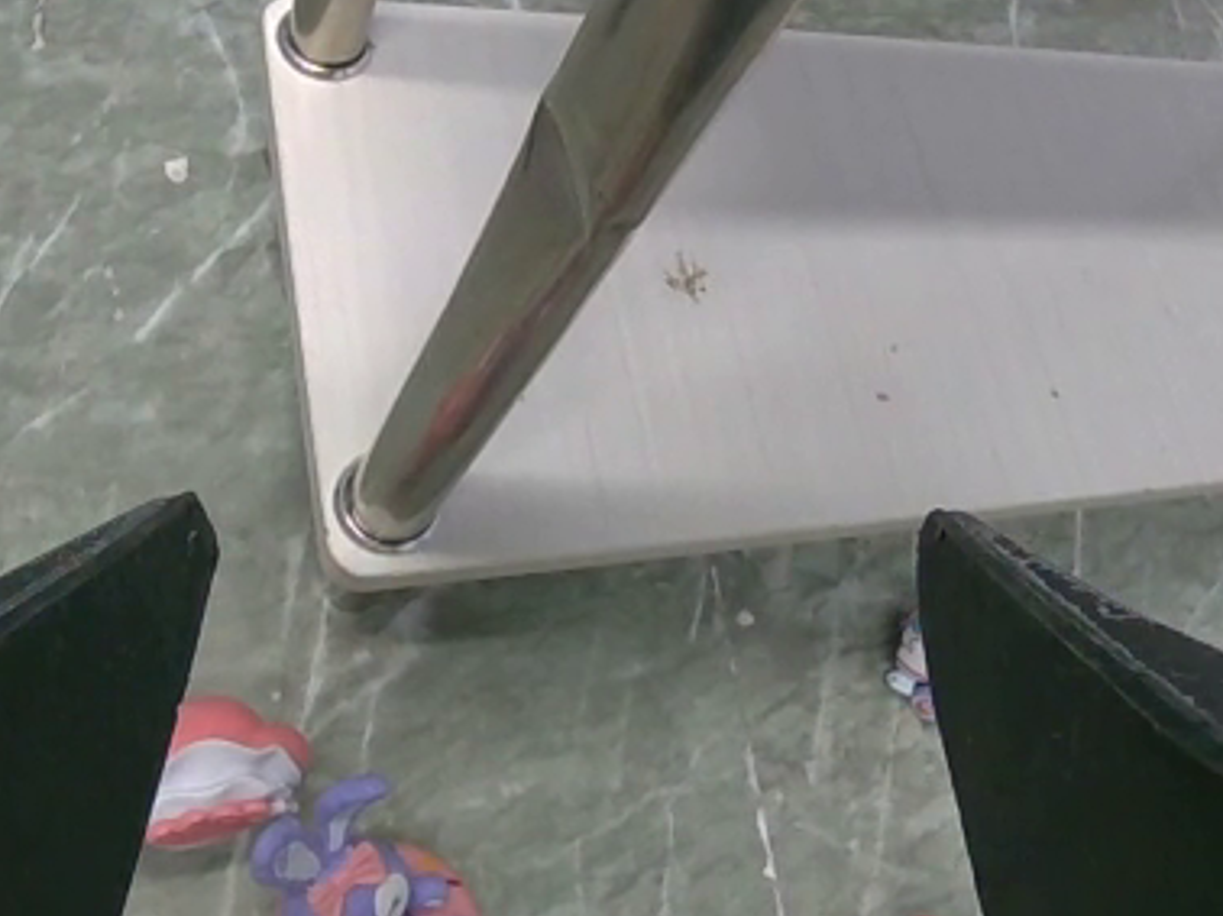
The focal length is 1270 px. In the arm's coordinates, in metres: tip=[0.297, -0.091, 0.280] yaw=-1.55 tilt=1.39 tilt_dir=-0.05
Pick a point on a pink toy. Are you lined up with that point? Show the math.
Pink toy: at (234, 762)
Where the gripper would land if lowered straight down: (302, 806)
Offset right in the image ≈ -0.017 m
Offset up in the image ≈ 0.011 m
Image right, in the arm's axes = (cos(yaw), sin(yaw)) = (cos(-1.55), sin(-1.55)) = (0.021, -1.000)
Image up, in the arm's axes = (-sin(yaw), cos(yaw)) = (1.000, 0.021)
Move = offset right · image right + offset up · image up = -0.017 · (0.021, -1.000) + 0.011 · (1.000, 0.021) = (0.011, 0.017) m
Target = tip + move = (0.297, -0.091) + (0.011, 0.017) = (0.308, -0.074) m
Distance to move = √(0.011² + 0.017²) = 0.02025 m
Lined up (within 0.02 m)? 0.02025 ≥ 0.02, so no
